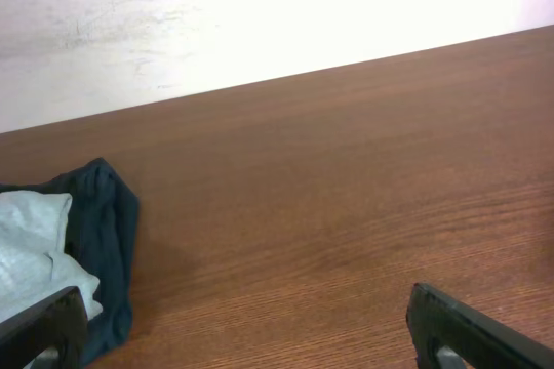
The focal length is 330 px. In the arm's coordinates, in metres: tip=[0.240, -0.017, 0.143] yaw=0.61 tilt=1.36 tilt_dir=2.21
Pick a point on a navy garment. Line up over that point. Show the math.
Navy garment: at (103, 214)
Going straight down, the gripper lands: below the picture
Gap right in the picture ≈ -0.154 m
Gap up in the picture ≈ 0.177 m
Picture right, in the arm's axes = (cos(yaw), sin(yaw)) = (cos(0.61), sin(0.61)) = (0.820, 0.573)
Picture up, in the arm's axes = (-sin(yaw), cos(yaw)) = (-0.573, 0.820)
Move = gap right * picture right + gap up * picture up = -0.154 * (0.820, 0.573) + 0.177 * (-0.573, 0.820) = (-0.228, 0.057) m
Target = tip + move = (0.240, -0.017) + (-0.228, 0.057) = (0.012, 0.040) m
Length of the move = sqrt((-0.228)^2 + 0.057^2) = 0.235 m
Lined up before moving (within 0.02 m)? 0.235 >= 0.02, so no
